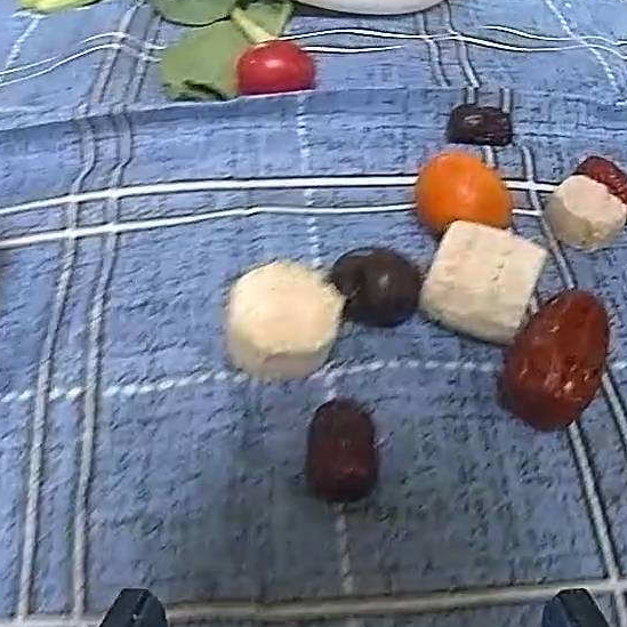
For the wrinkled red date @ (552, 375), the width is 2.7 cm.
